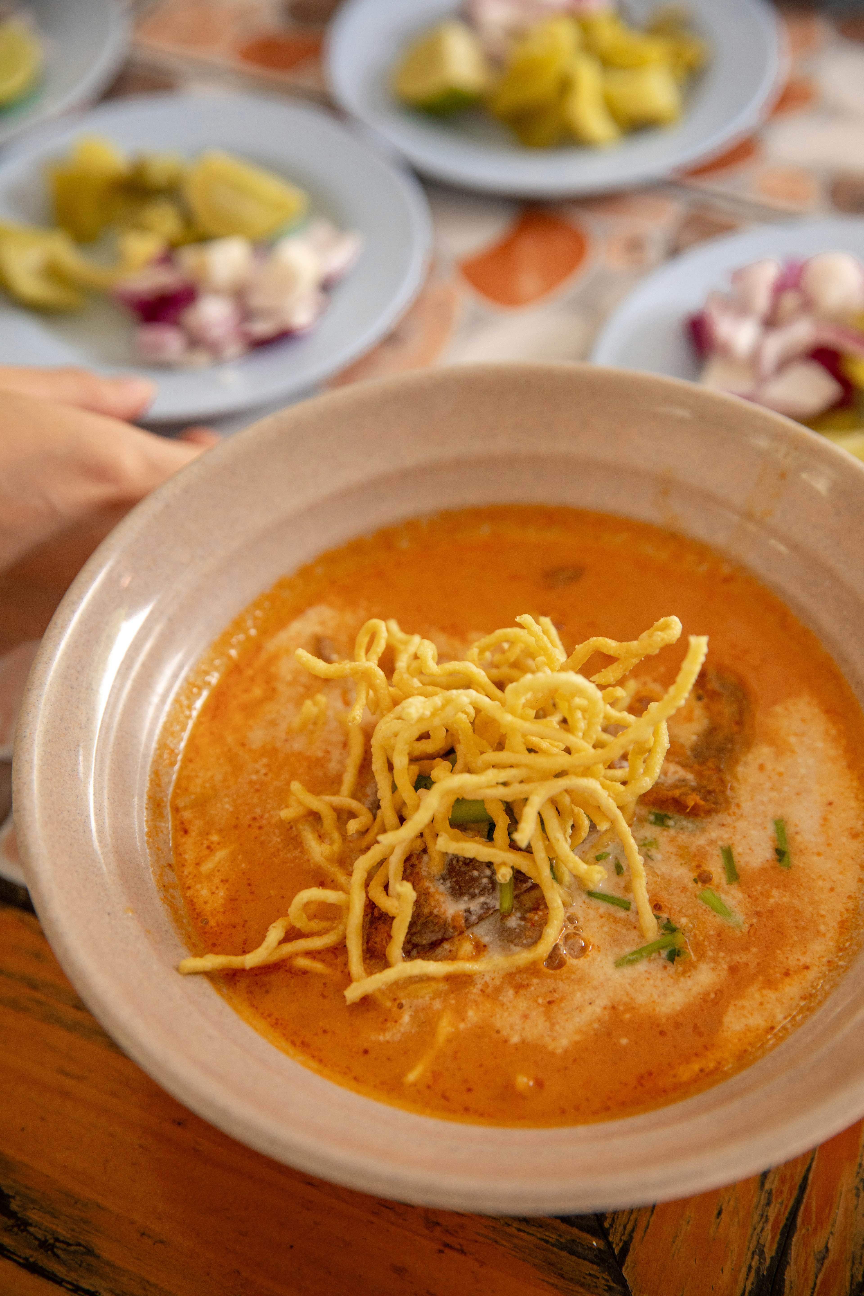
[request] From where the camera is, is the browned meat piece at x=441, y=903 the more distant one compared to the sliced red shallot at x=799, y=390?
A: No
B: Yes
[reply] A
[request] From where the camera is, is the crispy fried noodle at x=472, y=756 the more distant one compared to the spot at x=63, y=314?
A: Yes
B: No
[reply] B
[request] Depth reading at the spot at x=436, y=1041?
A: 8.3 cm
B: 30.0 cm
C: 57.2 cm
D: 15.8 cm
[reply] B
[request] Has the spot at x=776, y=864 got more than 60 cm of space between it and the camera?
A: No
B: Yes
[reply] A
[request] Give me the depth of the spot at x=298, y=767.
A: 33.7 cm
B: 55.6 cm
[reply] A
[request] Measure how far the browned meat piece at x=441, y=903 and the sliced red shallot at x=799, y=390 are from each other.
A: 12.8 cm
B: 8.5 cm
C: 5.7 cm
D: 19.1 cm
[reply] D
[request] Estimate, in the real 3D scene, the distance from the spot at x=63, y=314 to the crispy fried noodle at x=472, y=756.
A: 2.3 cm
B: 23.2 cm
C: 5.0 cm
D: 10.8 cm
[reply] B
